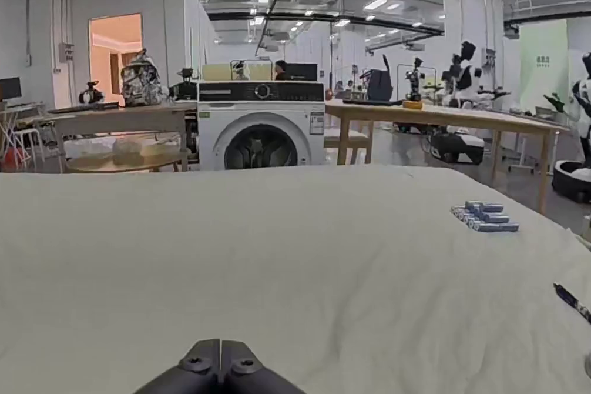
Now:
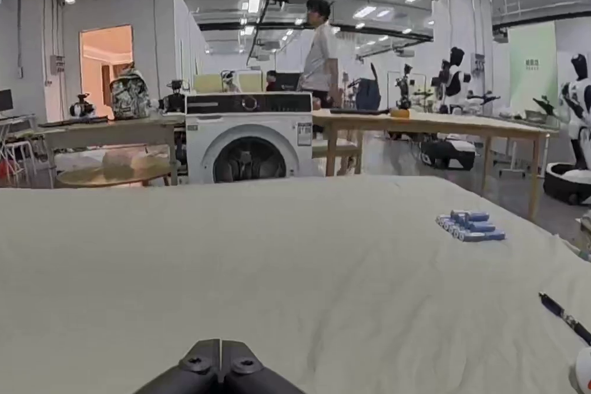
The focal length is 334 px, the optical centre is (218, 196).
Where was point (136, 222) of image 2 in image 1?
[150, 207]
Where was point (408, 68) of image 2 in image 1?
[418, 61]
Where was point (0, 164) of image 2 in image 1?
[8, 152]
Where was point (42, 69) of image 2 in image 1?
[50, 57]
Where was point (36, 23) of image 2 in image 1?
[45, 11]
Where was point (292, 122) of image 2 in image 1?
[304, 110]
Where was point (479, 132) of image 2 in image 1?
[489, 126]
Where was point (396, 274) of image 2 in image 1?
[413, 263]
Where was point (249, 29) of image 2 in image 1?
[259, 20]
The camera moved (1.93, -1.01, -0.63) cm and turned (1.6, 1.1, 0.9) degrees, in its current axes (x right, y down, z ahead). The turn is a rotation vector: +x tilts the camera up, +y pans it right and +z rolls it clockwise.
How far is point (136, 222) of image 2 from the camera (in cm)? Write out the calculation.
Same point in image 1: (150, 207)
Lens distortion: small
Corrected for the turn = (150, 207) rotated by (-1.6, -1.1, -0.9) degrees = (143, 218)
Parallax in x = 143 - 136 = 7 px, too small to triangulate
Estimated depth ≈ 75.5 cm
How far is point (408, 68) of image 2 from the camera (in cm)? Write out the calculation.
Same point in image 1: (418, 61)
Lens distortion: too large to triangulate
Estimated depth ≈ 567.8 cm
